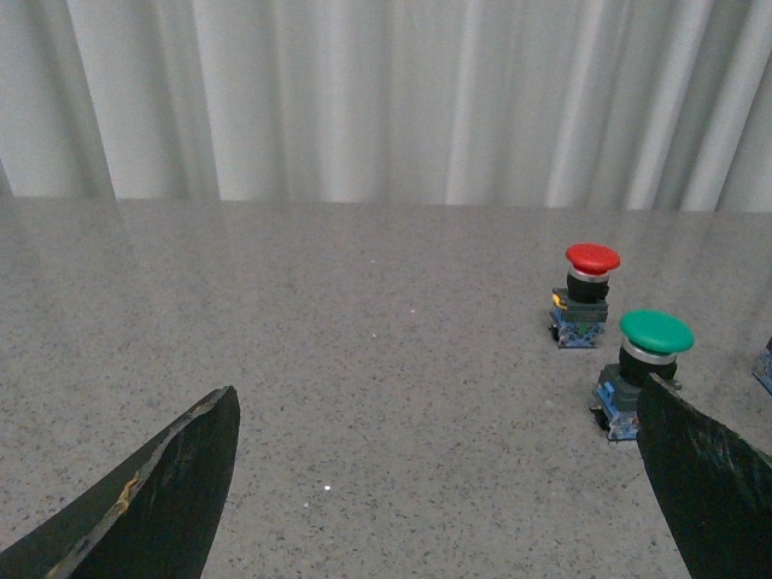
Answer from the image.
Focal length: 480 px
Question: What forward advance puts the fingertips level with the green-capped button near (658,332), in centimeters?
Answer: 14.8 cm

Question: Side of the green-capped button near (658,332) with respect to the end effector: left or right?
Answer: right

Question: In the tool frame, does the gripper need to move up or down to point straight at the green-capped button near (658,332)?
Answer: down

